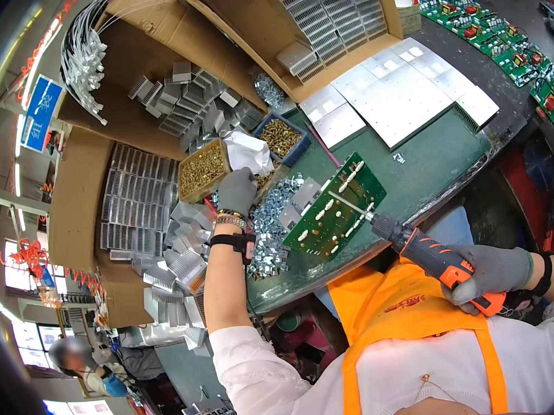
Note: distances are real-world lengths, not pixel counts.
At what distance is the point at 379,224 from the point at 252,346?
24.5cm

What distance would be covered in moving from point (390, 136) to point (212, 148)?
48.0 cm

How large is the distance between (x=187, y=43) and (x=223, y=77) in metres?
0.13

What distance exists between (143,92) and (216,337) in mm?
650

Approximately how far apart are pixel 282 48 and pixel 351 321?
819 millimetres

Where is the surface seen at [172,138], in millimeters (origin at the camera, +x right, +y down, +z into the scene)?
(-357, -227, 627)

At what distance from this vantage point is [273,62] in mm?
541

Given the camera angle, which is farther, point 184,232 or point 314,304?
point 314,304

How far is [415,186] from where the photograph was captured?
376 millimetres

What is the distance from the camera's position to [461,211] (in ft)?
1.38

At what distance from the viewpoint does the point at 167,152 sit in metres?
0.61

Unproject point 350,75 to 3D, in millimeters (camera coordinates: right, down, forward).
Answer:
(189, -356, 465)

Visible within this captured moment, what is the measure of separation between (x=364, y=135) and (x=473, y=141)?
273mm

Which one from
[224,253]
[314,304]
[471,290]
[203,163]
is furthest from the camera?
[314,304]

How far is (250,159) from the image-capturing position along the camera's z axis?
1.803 feet

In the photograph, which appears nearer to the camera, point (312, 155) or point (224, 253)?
point (224, 253)

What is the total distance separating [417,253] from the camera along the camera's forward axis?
0.21 metres

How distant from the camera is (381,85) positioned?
419 millimetres

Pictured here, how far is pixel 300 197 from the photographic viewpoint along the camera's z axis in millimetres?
395

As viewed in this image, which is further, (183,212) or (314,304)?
(314,304)

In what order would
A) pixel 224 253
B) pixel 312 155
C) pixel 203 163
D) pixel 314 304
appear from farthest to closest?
1. pixel 314 304
2. pixel 203 163
3. pixel 312 155
4. pixel 224 253

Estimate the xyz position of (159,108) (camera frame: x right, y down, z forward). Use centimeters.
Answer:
(-36.5, -29.1, 52.5)

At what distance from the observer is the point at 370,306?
1.489ft
